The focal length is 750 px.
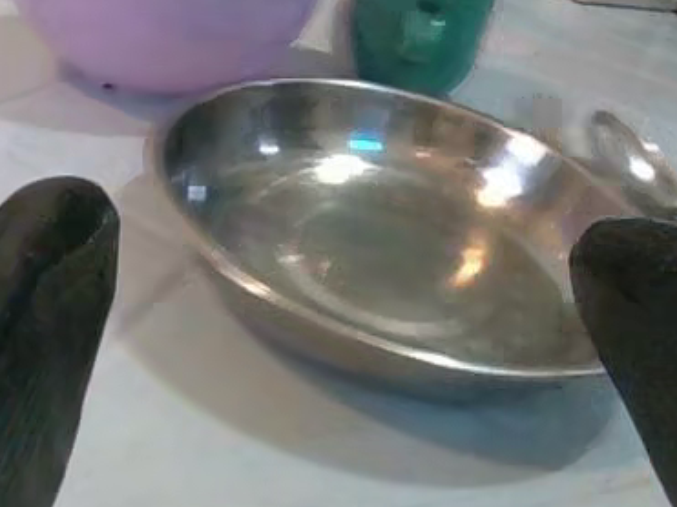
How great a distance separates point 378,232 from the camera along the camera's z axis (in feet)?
0.83

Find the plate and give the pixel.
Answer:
(391, 221)

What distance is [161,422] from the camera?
0.544 feet

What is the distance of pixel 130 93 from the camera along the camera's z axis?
0.29 metres

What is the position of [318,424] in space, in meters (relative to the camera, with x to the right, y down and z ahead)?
(-0.005, 0.039, 0.177)

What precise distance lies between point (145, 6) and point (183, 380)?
15.2 cm

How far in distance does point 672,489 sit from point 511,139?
0.21m

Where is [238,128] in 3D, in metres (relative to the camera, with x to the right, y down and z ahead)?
(-0.035, -0.044, 0.257)

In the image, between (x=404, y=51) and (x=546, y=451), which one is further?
(x=404, y=51)

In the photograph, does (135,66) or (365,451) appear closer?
(365,451)

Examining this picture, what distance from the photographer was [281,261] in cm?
23.3

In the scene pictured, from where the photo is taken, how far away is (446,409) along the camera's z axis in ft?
0.64

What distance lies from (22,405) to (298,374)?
122 mm

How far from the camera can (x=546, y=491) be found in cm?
18.0

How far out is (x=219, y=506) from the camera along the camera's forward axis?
0.502ft

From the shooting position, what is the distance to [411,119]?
28.9 cm
